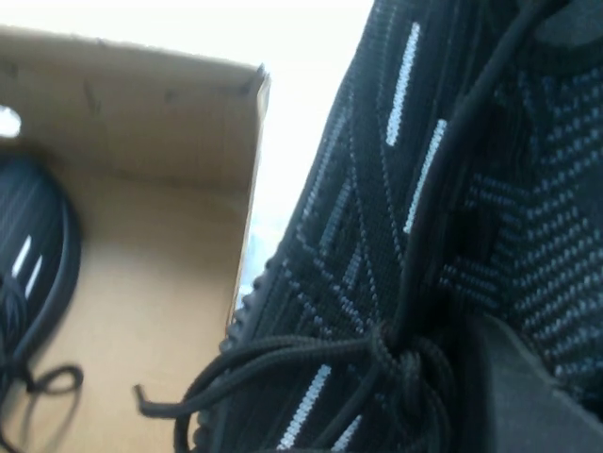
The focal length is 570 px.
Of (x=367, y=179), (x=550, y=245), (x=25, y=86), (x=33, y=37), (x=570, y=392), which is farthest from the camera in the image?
(x=25, y=86)

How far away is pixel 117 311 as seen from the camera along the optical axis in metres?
0.36

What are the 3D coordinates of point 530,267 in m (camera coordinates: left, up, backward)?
(-0.039, -0.005, -0.097)

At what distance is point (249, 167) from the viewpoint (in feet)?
1.25

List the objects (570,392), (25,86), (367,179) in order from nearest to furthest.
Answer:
(570,392) → (367,179) → (25,86)

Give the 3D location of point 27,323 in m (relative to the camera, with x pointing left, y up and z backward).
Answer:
(0.145, -0.045, -0.309)

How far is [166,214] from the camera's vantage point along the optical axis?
0.40 metres

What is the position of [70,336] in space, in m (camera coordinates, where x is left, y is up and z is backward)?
(0.136, -0.058, -0.345)

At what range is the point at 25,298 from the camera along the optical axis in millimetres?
310

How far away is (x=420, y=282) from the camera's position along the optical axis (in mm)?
109

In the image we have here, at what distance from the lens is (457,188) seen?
105 mm

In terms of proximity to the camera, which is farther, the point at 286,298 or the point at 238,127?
the point at 238,127

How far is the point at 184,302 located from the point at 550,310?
297 millimetres

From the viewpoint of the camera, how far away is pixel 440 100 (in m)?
0.11

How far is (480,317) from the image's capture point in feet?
0.35

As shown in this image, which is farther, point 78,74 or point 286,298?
point 78,74

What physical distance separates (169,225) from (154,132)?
64mm

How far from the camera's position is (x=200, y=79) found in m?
0.33

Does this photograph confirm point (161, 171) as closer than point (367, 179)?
No

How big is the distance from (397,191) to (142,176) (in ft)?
1.06

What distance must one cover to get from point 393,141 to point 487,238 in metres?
0.03

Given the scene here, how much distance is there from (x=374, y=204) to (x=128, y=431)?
0.844 feet
